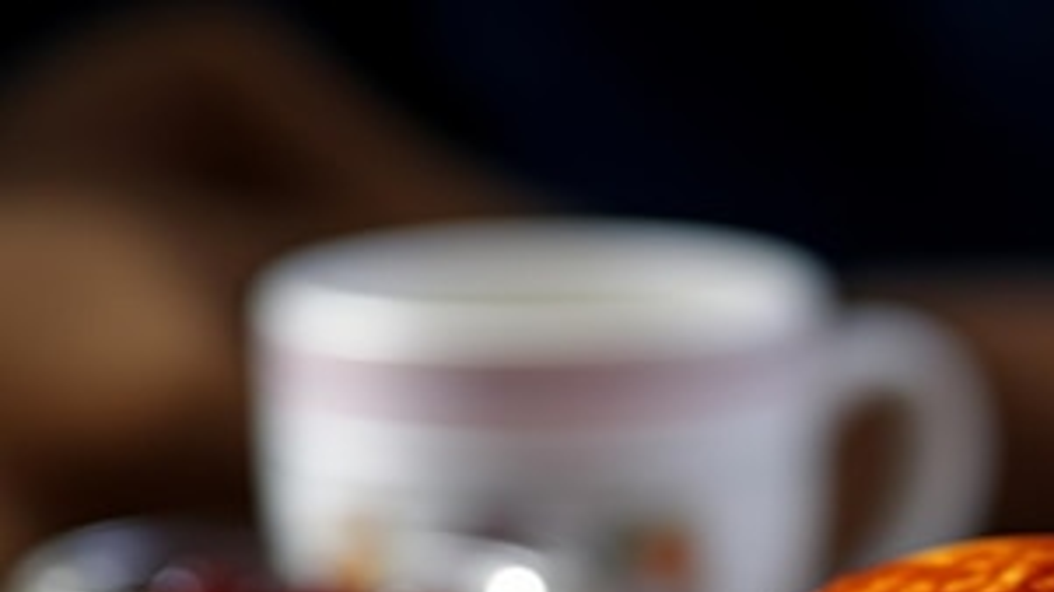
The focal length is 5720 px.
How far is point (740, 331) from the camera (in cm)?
84.9
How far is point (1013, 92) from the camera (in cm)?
121.2
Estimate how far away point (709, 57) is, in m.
1.206
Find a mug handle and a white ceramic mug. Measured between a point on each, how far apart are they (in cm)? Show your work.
Mug handle: pixel (929, 436), depth ≈ 90.2 cm
White ceramic mug: pixel (604, 422), depth ≈ 83.1 cm
Offset across the image ≈ 4.5 cm
Depth offset = 90.2 − 83.1 = 7.1 cm
Total distance = √(offset across the image² + depth offset²) = √(4.5² + 7.1²) = 8.4 cm
